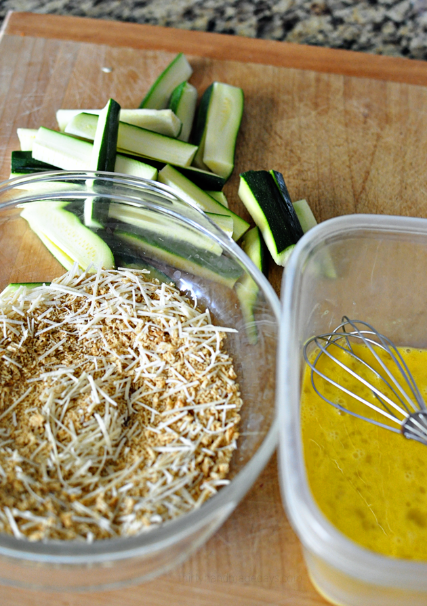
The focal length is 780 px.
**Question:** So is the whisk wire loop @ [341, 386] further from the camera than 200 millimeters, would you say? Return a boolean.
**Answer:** True

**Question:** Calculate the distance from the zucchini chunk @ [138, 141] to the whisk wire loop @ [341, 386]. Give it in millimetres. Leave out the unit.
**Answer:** 212

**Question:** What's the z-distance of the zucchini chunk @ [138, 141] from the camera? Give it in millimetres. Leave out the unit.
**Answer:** 517

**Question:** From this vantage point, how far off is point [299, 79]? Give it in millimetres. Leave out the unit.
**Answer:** 586

